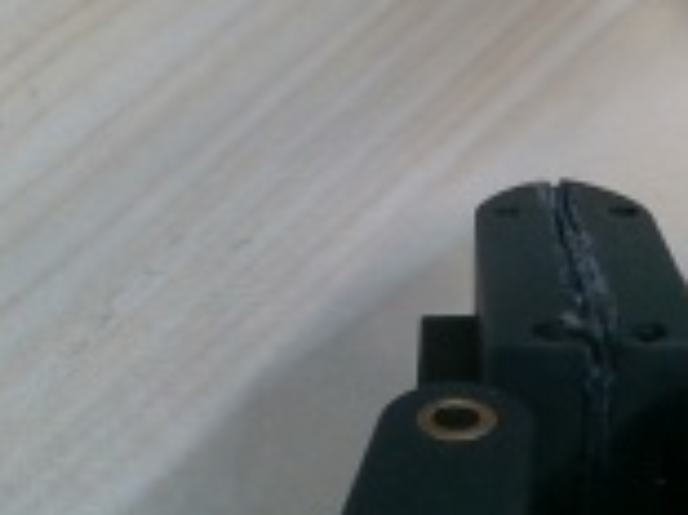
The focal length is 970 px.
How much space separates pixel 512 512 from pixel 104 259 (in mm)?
87

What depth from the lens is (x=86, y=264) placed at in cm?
13.6

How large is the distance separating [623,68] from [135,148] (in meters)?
0.07

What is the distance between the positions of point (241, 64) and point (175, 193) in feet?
0.07

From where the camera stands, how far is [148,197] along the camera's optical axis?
0.14m

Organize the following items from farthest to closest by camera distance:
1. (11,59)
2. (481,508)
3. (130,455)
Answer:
1. (11,59)
2. (130,455)
3. (481,508)

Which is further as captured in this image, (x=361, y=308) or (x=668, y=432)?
(x=361, y=308)

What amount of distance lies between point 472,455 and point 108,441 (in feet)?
0.23

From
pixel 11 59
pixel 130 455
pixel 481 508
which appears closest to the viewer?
pixel 481 508

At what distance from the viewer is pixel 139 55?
147mm

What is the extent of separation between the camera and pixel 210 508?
12.3 cm

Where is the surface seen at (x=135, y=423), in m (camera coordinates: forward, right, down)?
(0.127, -0.026, 0.021)

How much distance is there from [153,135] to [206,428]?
0.142ft

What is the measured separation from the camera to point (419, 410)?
0.07 meters

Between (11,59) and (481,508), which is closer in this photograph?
(481,508)

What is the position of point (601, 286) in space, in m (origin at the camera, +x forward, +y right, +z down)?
(0.084, 0.023, 0.003)

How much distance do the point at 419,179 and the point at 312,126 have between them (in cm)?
1.8

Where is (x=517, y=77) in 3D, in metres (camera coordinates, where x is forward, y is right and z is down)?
(0.141, 0.026, -0.027)

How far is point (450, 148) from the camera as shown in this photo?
0.451 feet

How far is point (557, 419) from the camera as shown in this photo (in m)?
0.08

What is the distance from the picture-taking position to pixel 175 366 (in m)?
0.13

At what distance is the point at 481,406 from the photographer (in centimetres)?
7.3

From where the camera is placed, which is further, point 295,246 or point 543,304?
point 295,246
